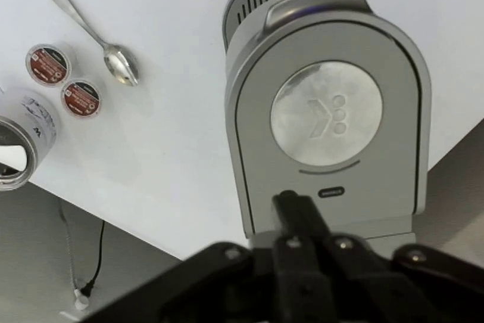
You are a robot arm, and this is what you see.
In reality, the round shiny plate at (327, 113) is 0.062 meters wide.
The depth at the round shiny plate at (327, 113) is 0.243 meters.
